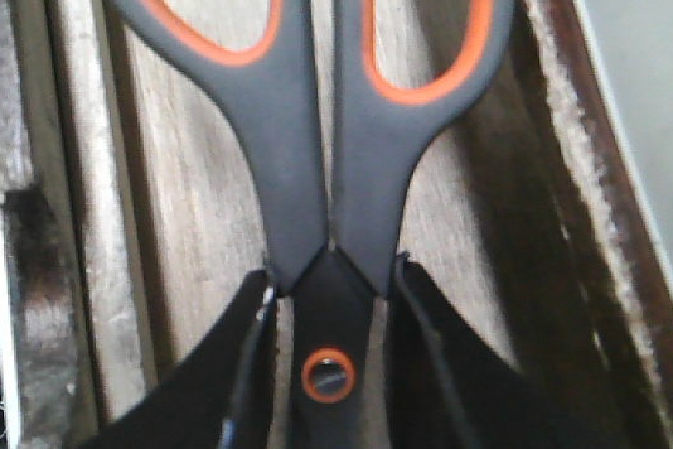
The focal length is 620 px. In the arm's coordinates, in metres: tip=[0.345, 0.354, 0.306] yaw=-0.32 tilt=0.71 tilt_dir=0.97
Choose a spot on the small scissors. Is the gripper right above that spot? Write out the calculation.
Small scissors: pixel (306, 109)
Spot straight below the gripper: (333, 313)
Gap right in the picture ≈ -0.011 m
Gap up in the picture ≈ 0.030 m
Picture right, in the arm's axes = (cos(yaw), sin(yaw)) = (cos(-0.32), sin(-0.32)) = (0.949, -0.315)
Picture up, in the arm's axes = (-sin(yaw), cos(yaw)) = (0.315, 0.949)
Move = gap right * picture right + gap up * picture up = -0.011 * (0.949, -0.315) + 0.030 * (0.315, 0.949) = (-0.001, 0.032) m
Goal = tip + move = (0.345, 0.354) + (-0.001, 0.032) = (0.344, 0.386) m
Length of the move = sqrt((-0.001)^2 + 0.032^2) = 0.032 m
Lined up (within 0.02 m)? 0.032 >= 0.02, so no
